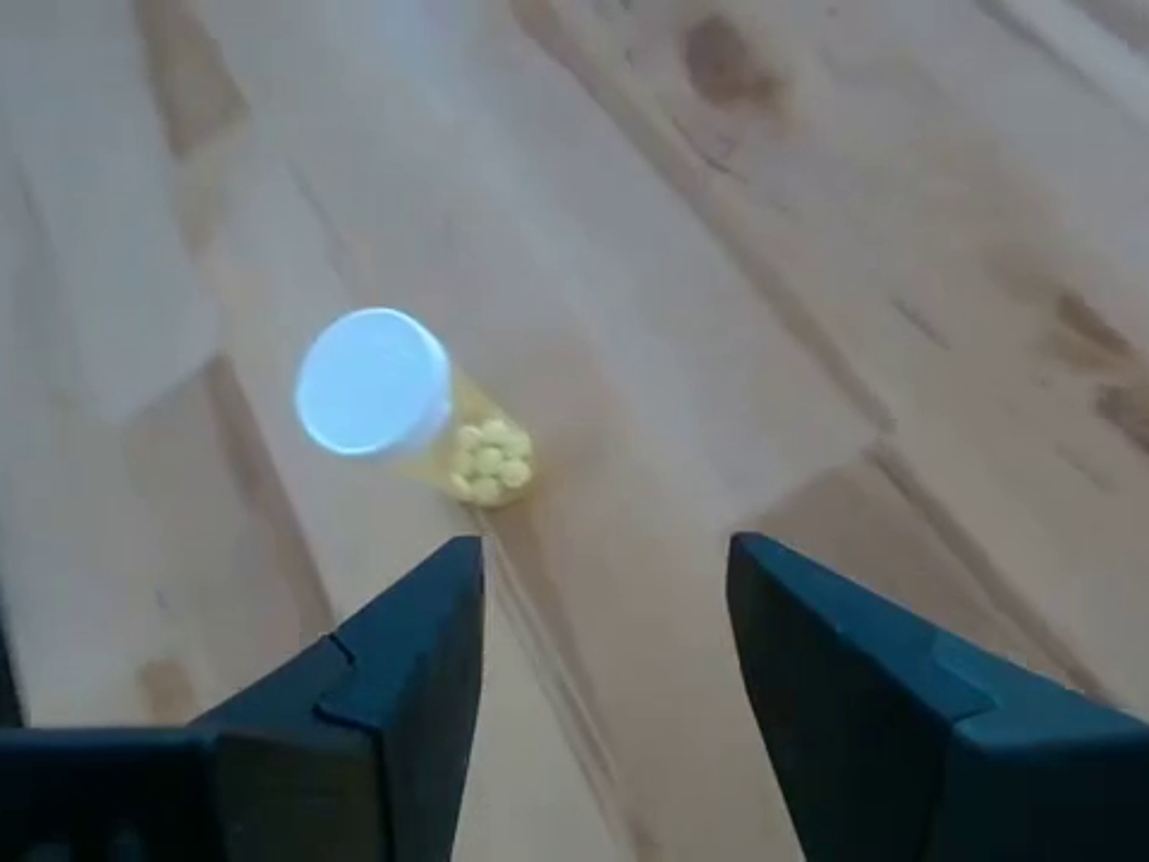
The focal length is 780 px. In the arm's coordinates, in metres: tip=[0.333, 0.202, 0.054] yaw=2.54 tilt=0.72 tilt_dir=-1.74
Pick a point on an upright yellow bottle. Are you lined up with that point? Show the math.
Upright yellow bottle: at (410, 413)
Spot straight below the gripper: (693, 595)
Offset right in the picture ≈ -0.034 m
Offset up in the picture ≈ 0.025 m
Picture right, in the arm's axes = (cos(yaw), sin(yaw)) = (cos(2.54), sin(2.54)) = (-0.824, 0.566)
Picture up, in the arm's axes = (-sin(yaw), cos(yaw)) = (-0.566, -0.824)
Move = offset right · picture right + offset up · picture up = -0.034 · (-0.824, 0.566) + 0.025 · (-0.566, -0.824) = (0.014, -0.040) m
New position = tip + move = (0.333, 0.202) + (0.014, -0.040) = (0.347, 0.162) m
Distance to move = √(0.014² + (-0.040)²) = 0.042 m
Lined up (within 0.02 m)? 0.042 ≥ 0.02, so no
